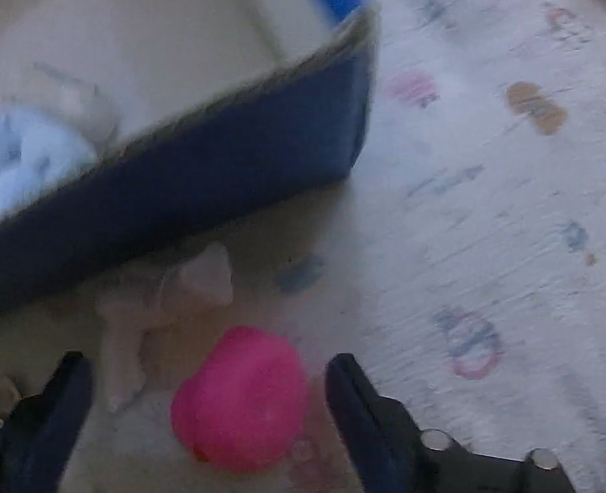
the surface at (313, 355) distance from viewpoint (metres):
0.144
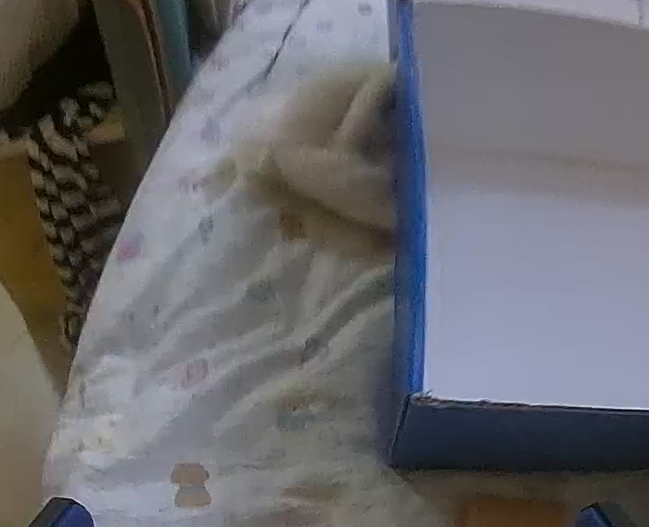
the surface at (305, 15) distance from viewpoint (metres):
0.650
